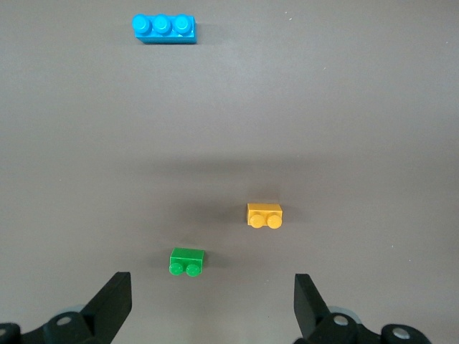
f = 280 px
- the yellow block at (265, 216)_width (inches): 2.5
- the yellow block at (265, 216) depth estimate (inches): 20.1
